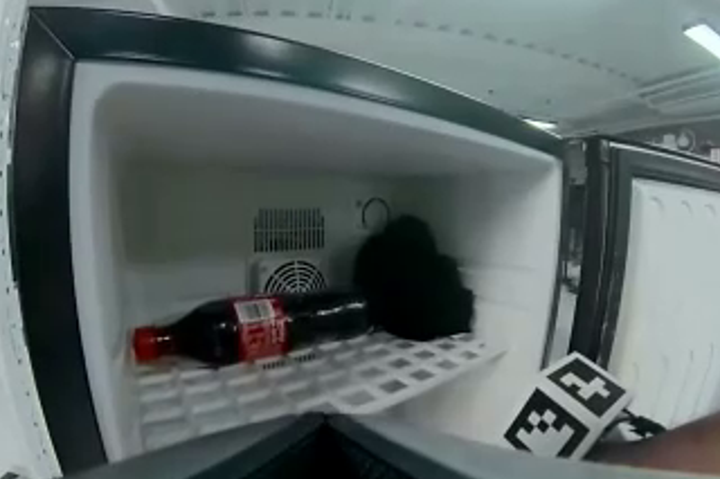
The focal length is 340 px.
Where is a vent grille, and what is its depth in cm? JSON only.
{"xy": [282, 228], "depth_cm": 37.6}
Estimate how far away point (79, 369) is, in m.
0.113
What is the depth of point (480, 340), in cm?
35.5
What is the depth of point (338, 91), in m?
0.156
